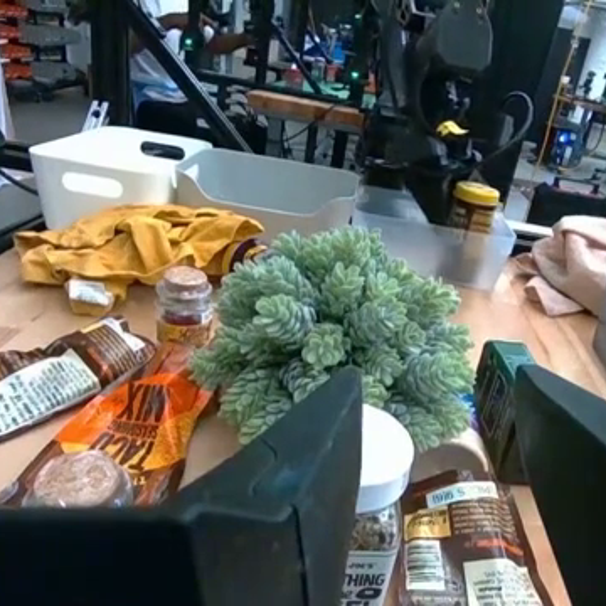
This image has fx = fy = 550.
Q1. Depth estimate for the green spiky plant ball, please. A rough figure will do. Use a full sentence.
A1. Measured from the camera, the green spiky plant ball is 26 cm away.

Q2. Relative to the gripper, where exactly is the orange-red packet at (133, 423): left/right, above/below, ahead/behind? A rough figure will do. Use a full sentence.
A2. To land the fingertips on the orange-red packet at (133, 423), translate the gripper 15 cm left, 12 cm down and 18 cm forward.

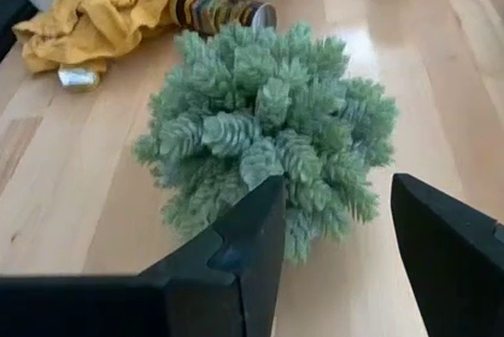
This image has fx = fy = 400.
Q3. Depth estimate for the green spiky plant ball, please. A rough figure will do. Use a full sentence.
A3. Measured from the camera, the green spiky plant ball is 19 cm away.

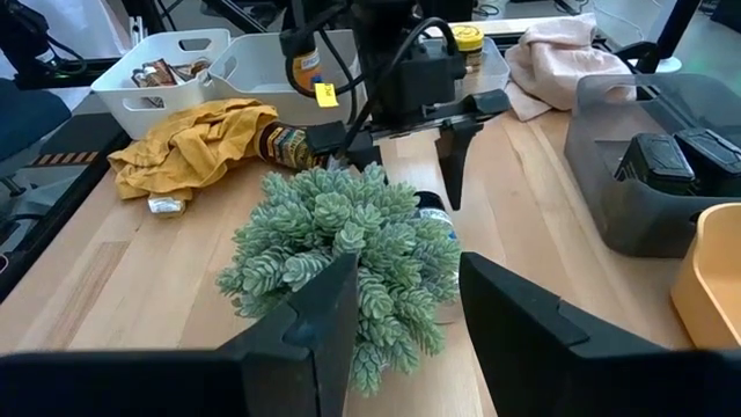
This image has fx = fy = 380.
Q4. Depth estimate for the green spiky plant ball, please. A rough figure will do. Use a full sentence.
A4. Measured from the camera, the green spiky plant ball is 20 cm away.

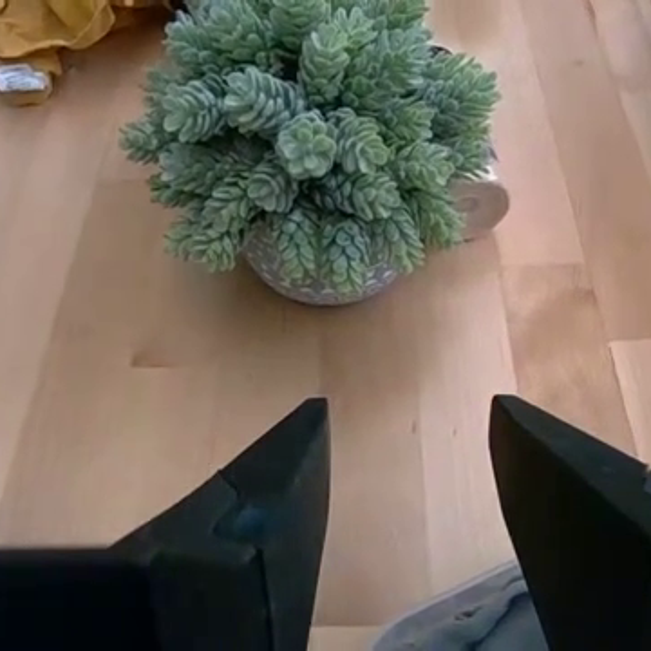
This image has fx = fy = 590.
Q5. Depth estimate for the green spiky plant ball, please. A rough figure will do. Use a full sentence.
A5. Measured from the camera, the green spiky plant ball is 19 cm away.

